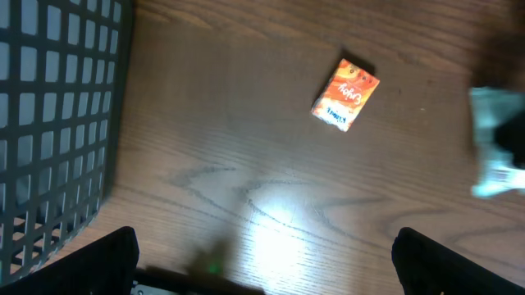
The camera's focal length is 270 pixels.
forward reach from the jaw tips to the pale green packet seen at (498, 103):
210 millimeters
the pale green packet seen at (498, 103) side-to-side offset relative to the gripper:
right by 256 millimeters
